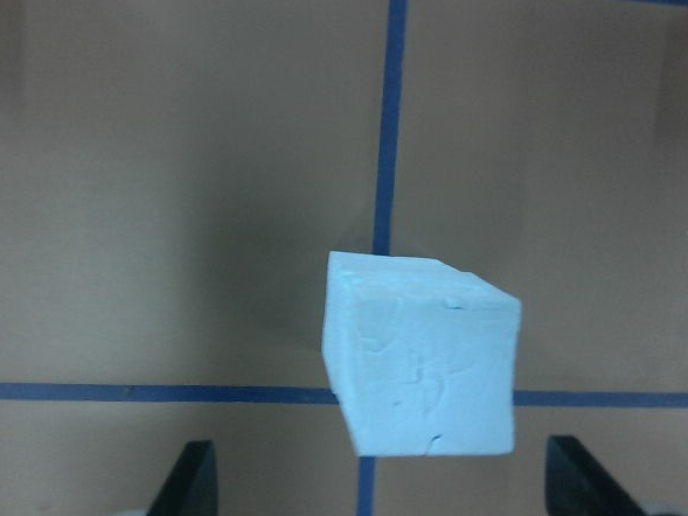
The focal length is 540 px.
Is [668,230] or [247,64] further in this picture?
[668,230]

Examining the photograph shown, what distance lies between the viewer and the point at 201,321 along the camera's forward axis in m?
0.301

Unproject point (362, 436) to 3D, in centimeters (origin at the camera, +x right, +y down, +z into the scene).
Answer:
(0.7, 6.5, 19.7)

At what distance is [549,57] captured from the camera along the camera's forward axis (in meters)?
0.297

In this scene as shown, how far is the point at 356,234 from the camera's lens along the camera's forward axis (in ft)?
0.991

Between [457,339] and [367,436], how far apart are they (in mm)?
48

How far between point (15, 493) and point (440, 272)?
27.1 cm

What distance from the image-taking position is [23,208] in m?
0.283

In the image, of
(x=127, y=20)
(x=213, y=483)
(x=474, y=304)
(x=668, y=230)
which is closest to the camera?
(x=213, y=483)

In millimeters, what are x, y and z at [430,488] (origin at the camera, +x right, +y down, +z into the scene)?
(52, 140, 331)

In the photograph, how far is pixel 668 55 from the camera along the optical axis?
30.3 centimetres

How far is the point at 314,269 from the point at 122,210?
0.108 meters

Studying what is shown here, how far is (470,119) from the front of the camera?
0.298m

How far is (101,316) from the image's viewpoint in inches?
11.62

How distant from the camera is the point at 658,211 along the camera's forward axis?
317 millimetres

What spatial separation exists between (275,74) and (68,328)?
0.584 feet

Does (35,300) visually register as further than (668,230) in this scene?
No

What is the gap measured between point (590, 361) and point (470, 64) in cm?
18.8

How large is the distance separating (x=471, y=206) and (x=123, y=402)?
0.739 feet

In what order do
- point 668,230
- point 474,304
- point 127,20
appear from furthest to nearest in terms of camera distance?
point 668,230, point 127,20, point 474,304

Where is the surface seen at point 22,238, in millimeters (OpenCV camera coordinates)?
(-171, -10, 285)

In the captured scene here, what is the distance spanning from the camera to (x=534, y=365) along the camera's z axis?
324 mm

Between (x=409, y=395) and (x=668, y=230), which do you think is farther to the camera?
(x=668, y=230)
